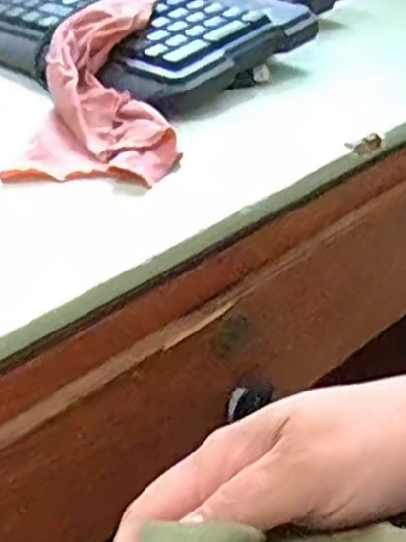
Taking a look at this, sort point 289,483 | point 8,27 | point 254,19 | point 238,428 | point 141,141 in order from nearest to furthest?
point 289,483 → point 238,428 → point 141,141 → point 254,19 → point 8,27

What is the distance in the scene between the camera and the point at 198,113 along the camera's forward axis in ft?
1.78

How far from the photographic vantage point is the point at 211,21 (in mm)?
576

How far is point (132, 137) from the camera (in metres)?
0.48

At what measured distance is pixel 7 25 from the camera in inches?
25.08

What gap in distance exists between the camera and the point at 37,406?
1.301ft

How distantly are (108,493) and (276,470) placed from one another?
0.23m

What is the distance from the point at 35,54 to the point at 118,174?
0.670ft

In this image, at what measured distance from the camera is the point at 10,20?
0.64 m

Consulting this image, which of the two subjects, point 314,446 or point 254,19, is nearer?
point 314,446

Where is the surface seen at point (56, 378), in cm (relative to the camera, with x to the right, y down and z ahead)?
(-7.4, 5.5, 39.9)

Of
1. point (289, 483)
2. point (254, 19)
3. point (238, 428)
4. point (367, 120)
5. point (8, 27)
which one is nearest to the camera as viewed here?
point (289, 483)

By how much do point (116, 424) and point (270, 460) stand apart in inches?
8.12

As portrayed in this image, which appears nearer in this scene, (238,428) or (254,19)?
(238,428)

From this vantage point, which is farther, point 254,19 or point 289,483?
point 254,19

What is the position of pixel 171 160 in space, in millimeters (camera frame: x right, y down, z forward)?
(-18, -64, 466)

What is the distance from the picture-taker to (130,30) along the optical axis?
553 mm

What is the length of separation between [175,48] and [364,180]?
15.8 centimetres

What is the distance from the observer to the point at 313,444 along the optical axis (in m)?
0.26

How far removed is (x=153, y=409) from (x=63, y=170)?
0.491ft

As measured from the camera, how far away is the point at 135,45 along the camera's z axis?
56.1 cm

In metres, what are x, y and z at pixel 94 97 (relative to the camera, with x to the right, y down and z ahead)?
(-0.071, -0.113, 0.526)

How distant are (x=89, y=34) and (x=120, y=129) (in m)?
0.09
